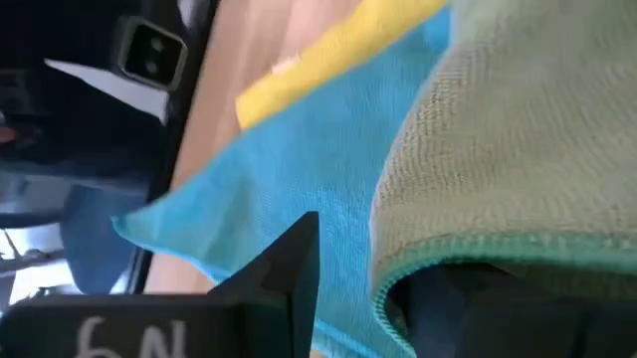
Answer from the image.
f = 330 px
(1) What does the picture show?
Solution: A black gripper is close to a greyish-beige cloth with a teal stitched edge, with blue and yellow cloths on a light wood-coloured surface behind it.
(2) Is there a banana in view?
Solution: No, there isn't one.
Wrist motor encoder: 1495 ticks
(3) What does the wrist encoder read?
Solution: 1495 ticks
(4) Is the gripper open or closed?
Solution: Open, its fingers are apart.
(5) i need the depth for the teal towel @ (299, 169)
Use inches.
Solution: 7.0 inches
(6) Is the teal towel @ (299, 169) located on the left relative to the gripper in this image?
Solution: yes
